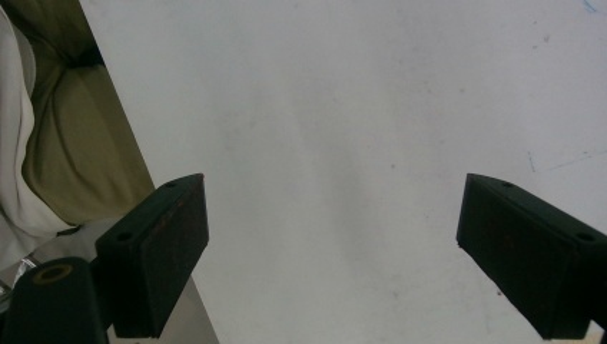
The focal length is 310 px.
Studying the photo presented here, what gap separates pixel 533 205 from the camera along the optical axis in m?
0.075

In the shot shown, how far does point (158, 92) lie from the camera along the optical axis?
0.212 meters

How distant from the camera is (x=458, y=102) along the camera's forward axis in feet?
0.651

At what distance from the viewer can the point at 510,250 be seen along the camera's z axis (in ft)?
0.254

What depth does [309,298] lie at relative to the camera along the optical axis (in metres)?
0.224

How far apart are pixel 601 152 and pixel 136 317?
0.264 meters

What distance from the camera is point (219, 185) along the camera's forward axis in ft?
0.714

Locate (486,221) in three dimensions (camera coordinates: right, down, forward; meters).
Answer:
(0.051, 0.014, 0.087)

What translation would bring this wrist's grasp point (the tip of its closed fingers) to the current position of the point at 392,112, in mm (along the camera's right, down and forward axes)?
(50, -45, 90)

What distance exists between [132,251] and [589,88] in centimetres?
25.7

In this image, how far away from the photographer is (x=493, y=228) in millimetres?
84

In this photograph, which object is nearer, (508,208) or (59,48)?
(508,208)

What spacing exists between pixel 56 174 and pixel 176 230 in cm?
32.6

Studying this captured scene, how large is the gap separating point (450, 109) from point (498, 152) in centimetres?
4.3

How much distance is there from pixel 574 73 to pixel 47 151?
0.449 metres

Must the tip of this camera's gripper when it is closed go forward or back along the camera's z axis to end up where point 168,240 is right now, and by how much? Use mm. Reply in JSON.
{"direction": "back", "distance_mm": 39}

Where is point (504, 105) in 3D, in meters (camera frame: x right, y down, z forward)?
(0.128, -0.042, 0.197)

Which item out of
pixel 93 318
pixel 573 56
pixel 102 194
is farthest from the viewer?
pixel 102 194

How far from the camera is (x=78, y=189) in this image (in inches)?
12.77

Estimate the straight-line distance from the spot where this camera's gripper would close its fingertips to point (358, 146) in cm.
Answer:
10.1

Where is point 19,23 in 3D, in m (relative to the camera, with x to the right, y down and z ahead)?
(-0.302, -0.157, 0.330)

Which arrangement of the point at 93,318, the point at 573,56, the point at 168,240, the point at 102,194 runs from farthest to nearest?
the point at 102,194, the point at 573,56, the point at 168,240, the point at 93,318

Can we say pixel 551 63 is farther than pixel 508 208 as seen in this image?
Yes

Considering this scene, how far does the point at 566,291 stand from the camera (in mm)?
63

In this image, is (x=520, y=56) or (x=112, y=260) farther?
(x=520, y=56)

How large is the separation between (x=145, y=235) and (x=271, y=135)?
0.151m

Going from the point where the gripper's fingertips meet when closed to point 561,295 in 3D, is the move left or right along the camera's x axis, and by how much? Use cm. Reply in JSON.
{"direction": "right", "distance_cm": 4.5}
